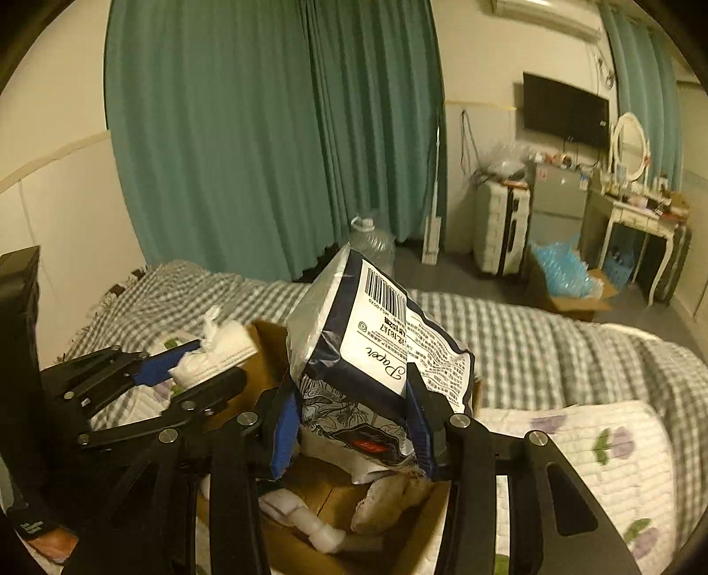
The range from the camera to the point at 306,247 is 177 cm.
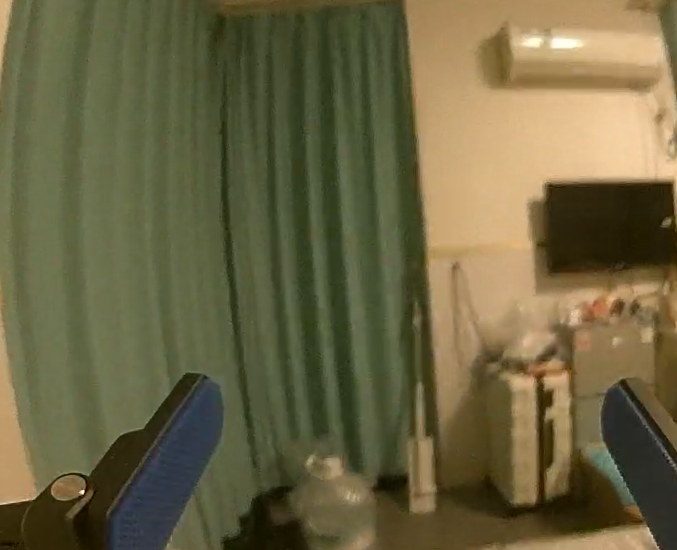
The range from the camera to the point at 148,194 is 152 cm.
